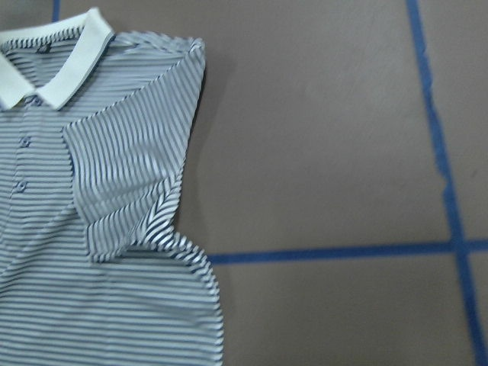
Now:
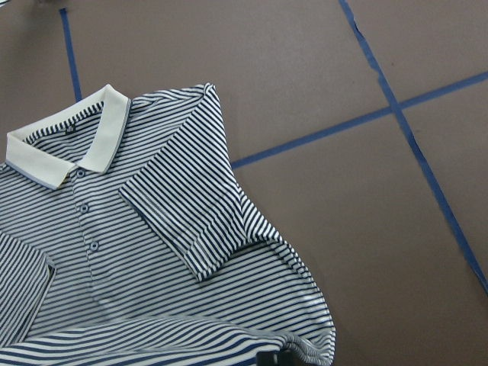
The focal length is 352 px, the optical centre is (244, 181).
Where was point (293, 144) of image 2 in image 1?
[286, 259]
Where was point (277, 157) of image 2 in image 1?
[259, 271]
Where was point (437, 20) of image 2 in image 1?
out of view
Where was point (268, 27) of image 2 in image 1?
[300, 67]
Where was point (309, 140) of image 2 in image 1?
[311, 261]
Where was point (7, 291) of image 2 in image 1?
out of view
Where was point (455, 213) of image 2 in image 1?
out of view
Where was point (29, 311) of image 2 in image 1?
out of view
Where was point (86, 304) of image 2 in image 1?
out of view
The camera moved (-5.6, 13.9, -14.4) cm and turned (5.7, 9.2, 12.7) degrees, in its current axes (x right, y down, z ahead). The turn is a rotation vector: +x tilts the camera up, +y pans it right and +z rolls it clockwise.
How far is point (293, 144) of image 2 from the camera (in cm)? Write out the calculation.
In image 1: (286, 259)
Lens distortion: small
With the camera's turn undone = (286, 259) rotated by (-5.7, -9.2, -12.7) degrees = (250, 290)
Parallax in y = 290 − 144 = 146 px
Pixels from centre = 290 − 181 = 109 px
Depth = (focal length × move down − pixels from centre × move ahead) / parallax = (352 × 13.9 − 109 × (-14.4)) / 146 = (4892.8 − (-1569.6)) / 146 = 6462.4 / 146 = 44.3 cm
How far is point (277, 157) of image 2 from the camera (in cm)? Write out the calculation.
In image 1: (259, 271)
Lens distortion: small
With the camera's turn undone = (259, 271) rotated by (-5.7, -9.2, -12.7) degrees = (226, 310)
Parallax in y = 310 − 157 = 153 px
Pixels from centre = 310 − 181 = 129 px
Depth = (focal length × move down − pixels from centre × move ahead) / parallax = (352 × 13.9 − 129 × (-14.4)) / 153 = (4892.8 − (-1857.6)) / 153 = 6750.4 / 153 = 44.1 cm
